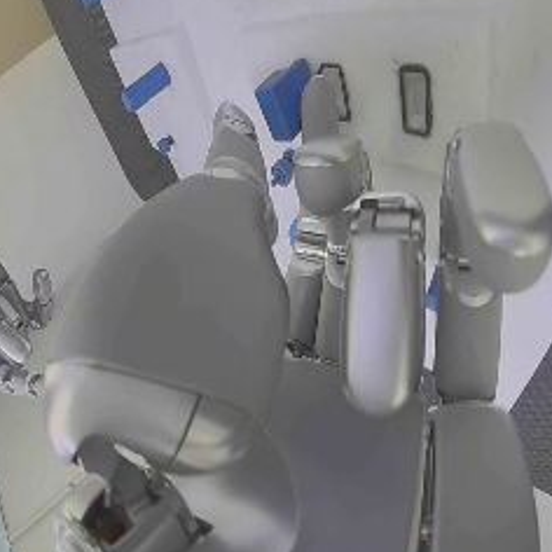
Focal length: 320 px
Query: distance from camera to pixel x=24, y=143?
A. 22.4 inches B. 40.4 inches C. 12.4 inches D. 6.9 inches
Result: B
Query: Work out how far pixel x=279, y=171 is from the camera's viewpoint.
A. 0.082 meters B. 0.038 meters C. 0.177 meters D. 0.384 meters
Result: C
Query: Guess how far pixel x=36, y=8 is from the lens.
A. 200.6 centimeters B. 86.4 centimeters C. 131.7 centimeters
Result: B
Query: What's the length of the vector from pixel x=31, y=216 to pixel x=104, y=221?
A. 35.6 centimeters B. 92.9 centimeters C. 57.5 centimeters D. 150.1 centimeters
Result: A
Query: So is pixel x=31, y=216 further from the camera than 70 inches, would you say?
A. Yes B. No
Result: B
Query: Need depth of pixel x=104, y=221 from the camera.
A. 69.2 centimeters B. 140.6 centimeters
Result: B
